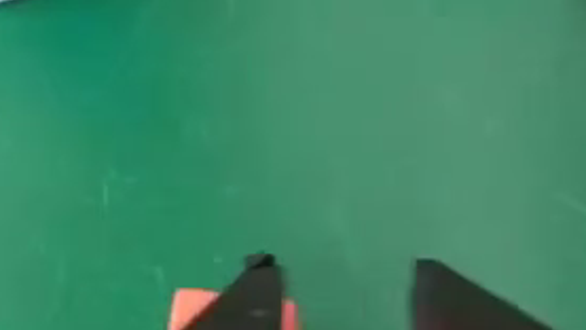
further back: the point at 345,227 or the point at 56,53 ... the point at 56,53
distance the point at 568,20 to the point at 56,53 ... 17 cm
the point at 75,125 depth value ... 22 cm
direct distance the point at 411,15–the point at 565,123 ... 6 cm
